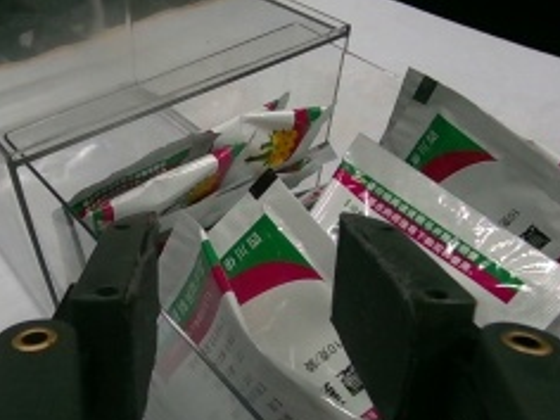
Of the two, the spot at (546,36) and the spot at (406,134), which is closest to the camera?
the spot at (406,134)
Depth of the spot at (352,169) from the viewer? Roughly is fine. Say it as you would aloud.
one hundred fifty-nine millimetres
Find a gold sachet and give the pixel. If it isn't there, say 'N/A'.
N/A
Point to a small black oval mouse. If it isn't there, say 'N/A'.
N/A
